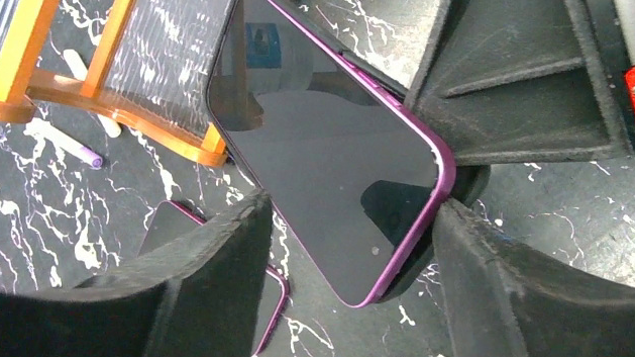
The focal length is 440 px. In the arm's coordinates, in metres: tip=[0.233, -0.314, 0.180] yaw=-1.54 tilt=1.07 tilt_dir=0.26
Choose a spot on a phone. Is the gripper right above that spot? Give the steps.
Phone: at (326, 157)
Spot straight below the gripper: (352, 201)
Gap right in the image ≈ -0.012 m
Gap up in the image ≈ 0.016 m
Image right, in the arm's axes = (cos(yaw), sin(yaw)) = (cos(-1.54), sin(-1.54)) = (0.031, -1.000)
Image up, in the arm's axes = (-sin(yaw), cos(yaw)) = (1.000, 0.031)
Move = gap right × image right + gap up × image up = -0.012 × (0.031, -1.000) + 0.016 × (1.000, 0.031) = (0.016, 0.012) m
New position = tip + move = (0.233, -0.314) + (0.016, 0.012) = (0.249, -0.302) m
Distance to move = √(0.016² + 0.012²) = 0.02000 m
Lined up (within 0.02 m)? 0.02000 ≥ 0.02, so no
